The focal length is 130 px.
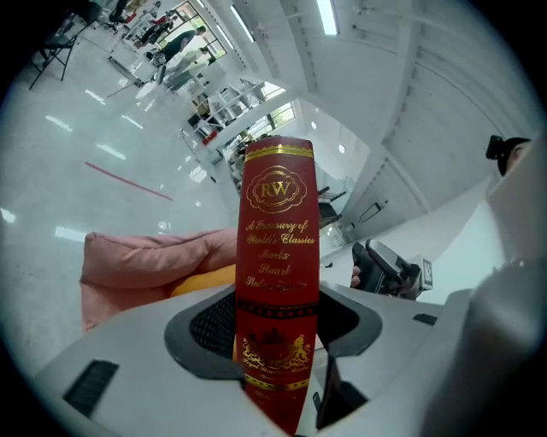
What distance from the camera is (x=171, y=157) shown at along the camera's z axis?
4.681 feet

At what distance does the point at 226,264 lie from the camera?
1.664ft

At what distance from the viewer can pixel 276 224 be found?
88mm

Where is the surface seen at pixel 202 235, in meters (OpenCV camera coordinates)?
(-0.275, 0.070, 0.461)

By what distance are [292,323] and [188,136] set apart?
319.3 centimetres

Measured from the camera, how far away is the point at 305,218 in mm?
90

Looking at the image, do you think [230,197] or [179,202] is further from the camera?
[230,197]

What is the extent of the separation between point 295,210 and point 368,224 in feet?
13.708

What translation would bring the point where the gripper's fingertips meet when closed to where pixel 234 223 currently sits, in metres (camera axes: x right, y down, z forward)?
(-0.652, 0.031, 1.955)

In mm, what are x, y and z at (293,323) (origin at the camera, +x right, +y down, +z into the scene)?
(15, 77, 78)

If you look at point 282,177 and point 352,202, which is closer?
point 282,177

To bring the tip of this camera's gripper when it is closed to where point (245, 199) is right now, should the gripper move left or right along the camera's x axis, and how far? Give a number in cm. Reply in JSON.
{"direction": "left", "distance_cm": 3.0}

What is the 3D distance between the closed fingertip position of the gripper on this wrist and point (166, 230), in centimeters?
129.0

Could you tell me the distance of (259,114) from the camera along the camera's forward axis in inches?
101.80

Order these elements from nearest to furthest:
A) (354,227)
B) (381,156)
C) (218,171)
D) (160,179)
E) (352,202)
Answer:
(160,179) < (381,156) < (218,171) < (352,202) < (354,227)

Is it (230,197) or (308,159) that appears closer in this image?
(308,159)

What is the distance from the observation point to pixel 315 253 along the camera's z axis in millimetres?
88

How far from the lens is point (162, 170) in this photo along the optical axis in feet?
3.936

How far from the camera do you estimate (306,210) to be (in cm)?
9.1

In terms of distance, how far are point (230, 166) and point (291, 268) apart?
291.8 centimetres

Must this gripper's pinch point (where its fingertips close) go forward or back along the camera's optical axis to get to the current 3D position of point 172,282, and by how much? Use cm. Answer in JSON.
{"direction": "forward", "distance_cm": 26.7}

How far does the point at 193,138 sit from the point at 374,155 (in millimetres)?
3539

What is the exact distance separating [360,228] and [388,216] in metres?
1.566

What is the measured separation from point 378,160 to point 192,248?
2657mm

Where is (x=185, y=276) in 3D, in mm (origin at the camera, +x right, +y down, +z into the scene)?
(-335, 220, 405)

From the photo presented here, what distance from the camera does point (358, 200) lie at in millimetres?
3165

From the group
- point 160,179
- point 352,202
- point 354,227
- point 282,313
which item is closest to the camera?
point 282,313
